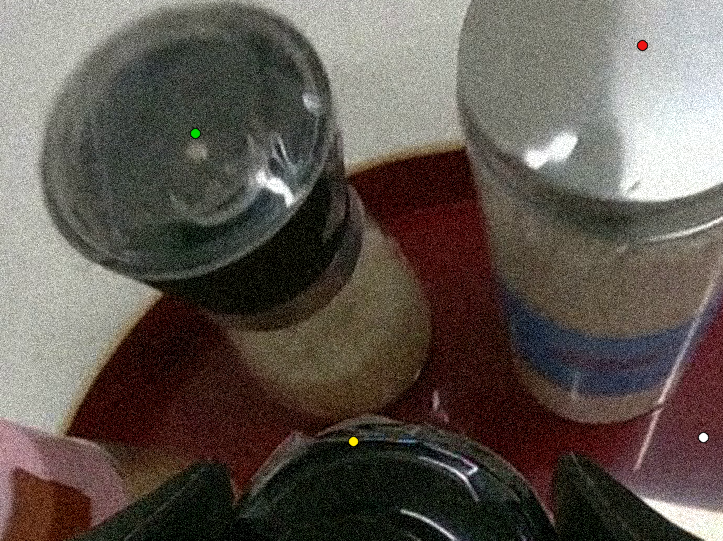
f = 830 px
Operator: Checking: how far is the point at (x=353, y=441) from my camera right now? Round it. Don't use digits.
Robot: twelve centimetres
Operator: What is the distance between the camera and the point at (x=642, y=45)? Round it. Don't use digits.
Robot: thirteen centimetres
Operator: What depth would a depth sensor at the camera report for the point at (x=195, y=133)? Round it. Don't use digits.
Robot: seventeen centimetres
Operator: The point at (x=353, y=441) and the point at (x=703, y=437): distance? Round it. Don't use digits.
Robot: seventeen centimetres
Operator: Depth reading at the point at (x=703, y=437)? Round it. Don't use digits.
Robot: twenty-five centimetres
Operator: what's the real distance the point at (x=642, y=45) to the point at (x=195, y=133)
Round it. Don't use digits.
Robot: eight centimetres
